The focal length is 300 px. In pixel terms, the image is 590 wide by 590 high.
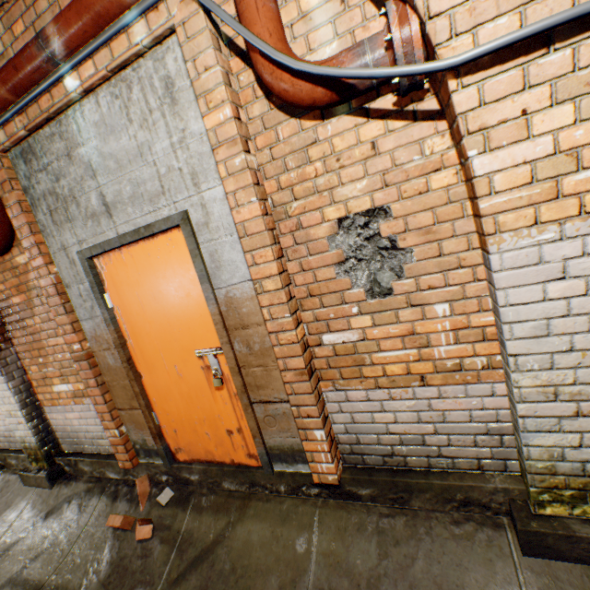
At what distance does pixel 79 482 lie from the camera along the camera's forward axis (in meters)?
3.48

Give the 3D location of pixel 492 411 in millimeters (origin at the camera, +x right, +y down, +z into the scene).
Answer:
(1231, 726, 1837)

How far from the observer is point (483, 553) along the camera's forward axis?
1.78 m

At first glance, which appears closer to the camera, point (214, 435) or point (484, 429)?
point (484, 429)

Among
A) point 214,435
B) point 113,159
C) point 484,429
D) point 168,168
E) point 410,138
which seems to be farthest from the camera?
point 214,435

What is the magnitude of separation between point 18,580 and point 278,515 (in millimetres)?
2672

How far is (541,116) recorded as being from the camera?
3.97ft

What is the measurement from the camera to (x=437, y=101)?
1.51 m

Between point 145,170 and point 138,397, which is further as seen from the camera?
point 138,397

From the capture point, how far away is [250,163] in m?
1.82

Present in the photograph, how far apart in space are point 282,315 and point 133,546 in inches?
104

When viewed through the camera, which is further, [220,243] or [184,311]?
[184,311]

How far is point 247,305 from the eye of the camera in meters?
2.14

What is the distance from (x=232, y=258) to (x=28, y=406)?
3.57m

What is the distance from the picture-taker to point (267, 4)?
1.51 meters

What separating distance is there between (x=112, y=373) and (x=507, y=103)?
3533 mm

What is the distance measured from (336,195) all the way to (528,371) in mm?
1421

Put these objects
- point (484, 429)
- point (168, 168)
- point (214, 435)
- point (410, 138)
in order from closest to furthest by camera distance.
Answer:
point (410, 138), point (484, 429), point (168, 168), point (214, 435)

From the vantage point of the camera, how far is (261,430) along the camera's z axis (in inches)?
95.5

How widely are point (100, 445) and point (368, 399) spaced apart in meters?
3.30

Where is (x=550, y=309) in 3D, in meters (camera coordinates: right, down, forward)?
(1.23, 0.07, 1.42)

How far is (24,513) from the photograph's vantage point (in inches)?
138

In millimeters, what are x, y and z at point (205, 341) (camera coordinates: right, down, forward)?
(-734, 380, 2408)
